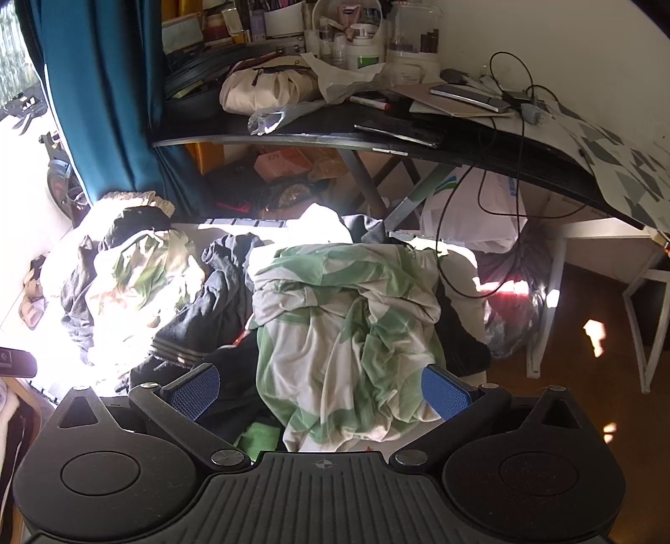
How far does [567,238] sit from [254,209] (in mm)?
1061

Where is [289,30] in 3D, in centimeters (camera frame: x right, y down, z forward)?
(-8.1, -72.5, 64.3)

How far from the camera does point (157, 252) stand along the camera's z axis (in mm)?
575

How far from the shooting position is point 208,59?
0.560 metres

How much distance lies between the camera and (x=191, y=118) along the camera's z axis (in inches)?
25.29

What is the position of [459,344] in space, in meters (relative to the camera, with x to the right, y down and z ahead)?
(0.208, 0.078, 0.429)

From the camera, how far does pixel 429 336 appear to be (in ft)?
1.209

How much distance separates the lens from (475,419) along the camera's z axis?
69mm

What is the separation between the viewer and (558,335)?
39.14 inches

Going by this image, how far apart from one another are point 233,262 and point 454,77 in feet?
2.643

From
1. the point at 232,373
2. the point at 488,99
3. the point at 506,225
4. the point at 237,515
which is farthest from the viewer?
the point at 506,225

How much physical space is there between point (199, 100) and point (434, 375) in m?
0.775

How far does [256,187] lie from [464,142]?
67.8 cm

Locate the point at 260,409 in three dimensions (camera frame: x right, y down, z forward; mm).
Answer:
(-75, 151, 379)

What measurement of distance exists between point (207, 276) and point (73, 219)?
157.0cm

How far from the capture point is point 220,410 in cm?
38.6

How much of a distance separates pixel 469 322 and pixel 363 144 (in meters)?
0.365

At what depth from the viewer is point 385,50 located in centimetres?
65.3

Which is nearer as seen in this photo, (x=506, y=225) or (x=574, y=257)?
(x=506, y=225)

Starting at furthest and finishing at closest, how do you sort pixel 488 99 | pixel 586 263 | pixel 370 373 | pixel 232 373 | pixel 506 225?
pixel 586 263 > pixel 506 225 > pixel 488 99 > pixel 232 373 > pixel 370 373

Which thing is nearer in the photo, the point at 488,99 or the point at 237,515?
the point at 237,515

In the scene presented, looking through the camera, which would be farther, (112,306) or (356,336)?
(112,306)

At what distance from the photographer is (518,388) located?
0.907m
